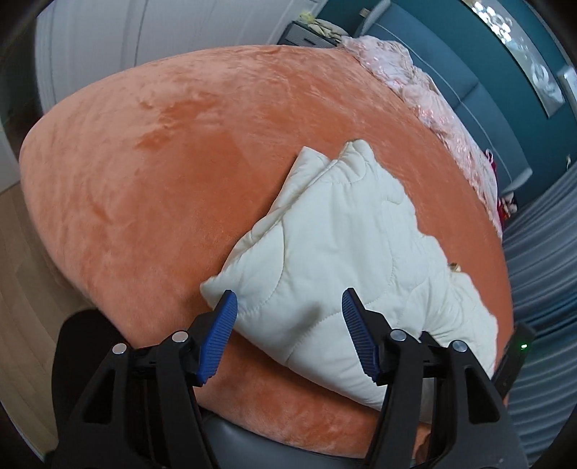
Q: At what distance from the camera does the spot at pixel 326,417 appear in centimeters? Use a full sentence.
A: The scene depth at the spot at pixel 326,417 is 15.1 cm.
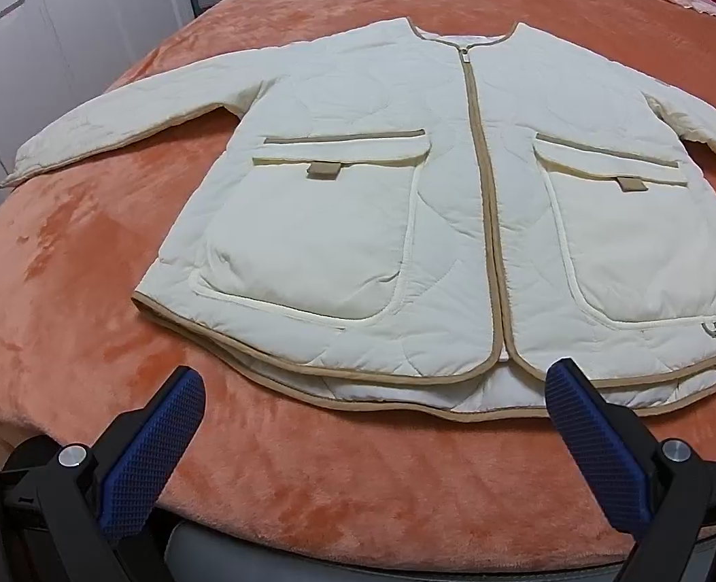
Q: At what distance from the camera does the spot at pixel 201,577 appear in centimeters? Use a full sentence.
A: The scene depth at the spot at pixel 201,577 is 19.7 cm.
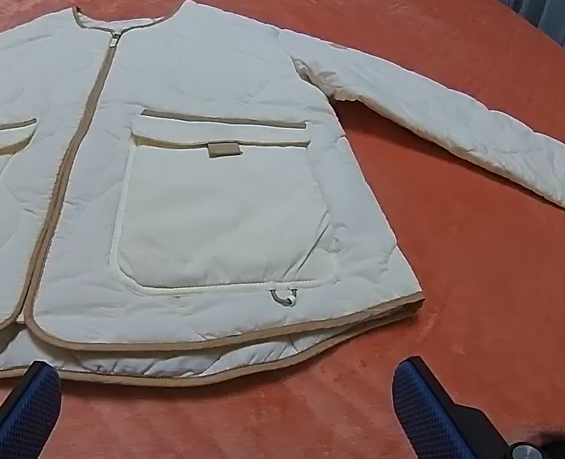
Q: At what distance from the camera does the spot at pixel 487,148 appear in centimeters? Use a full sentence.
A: The scene depth at the spot at pixel 487,148 is 45.1 cm.
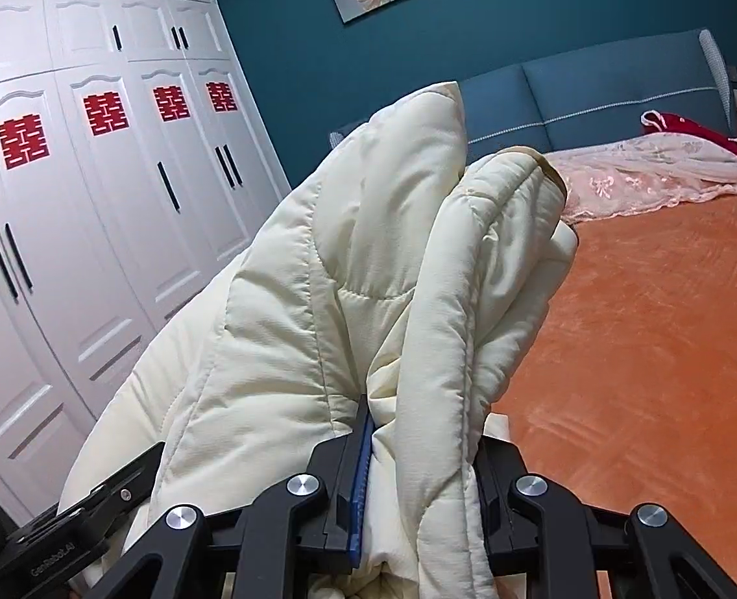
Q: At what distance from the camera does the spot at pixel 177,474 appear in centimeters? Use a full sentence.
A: The scene depth at the spot at pixel 177,474 is 11.8 cm.
